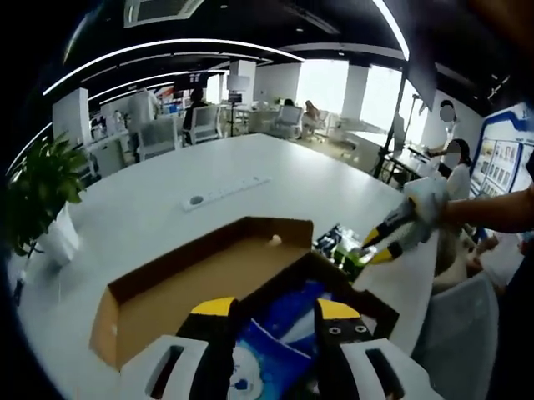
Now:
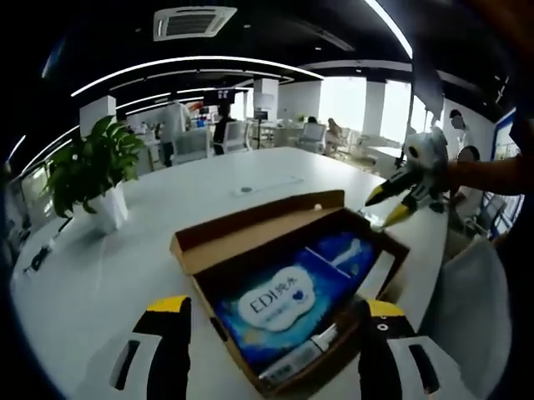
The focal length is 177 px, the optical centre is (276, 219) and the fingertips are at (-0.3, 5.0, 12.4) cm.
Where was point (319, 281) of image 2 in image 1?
[267, 363]
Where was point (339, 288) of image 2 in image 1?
[293, 371]
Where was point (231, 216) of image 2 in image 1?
[164, 258]
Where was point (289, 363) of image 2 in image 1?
out of view
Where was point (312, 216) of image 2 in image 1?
[268, 258]
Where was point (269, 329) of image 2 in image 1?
out of view
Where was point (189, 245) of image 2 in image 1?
[126, 296]
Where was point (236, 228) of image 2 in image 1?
[172, 273]
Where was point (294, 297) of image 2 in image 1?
[237, 387]
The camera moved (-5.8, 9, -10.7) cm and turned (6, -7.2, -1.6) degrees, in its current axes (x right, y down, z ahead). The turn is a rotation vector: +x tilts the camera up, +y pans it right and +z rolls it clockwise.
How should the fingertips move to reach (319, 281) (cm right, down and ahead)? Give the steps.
Same point in image 1: (267, 363)
Lens distortion: too large to triangulate
Depth ≈ 23.8 cm
Right of the camera ≈ 6.1 cm
Down from the camera ≈ 8.9 cm
From the fingertips = (right, down, depth) - fingertips = (6.1, 8.9, 23.8) - (-0.3, 5.0, 12.4) = (6.4, 3.9, 11.4) cm
Between the fingers? no
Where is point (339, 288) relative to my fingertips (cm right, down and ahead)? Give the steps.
Same point in image 1: (293, 371)
Lens distortion: too large to triangulate
Depth ≈ 22.8 cm
Right of the camera ≈ 9.0 cm
Down from the camera ≈ 10.0 cm
From the fingertips = (right, down, depth) - fingertips = (9.0, 10.0, 22.8) - (-0.3, 5.0, 12.4) = (9.3, 5.0, 10.4) cm
Between the fingers? no
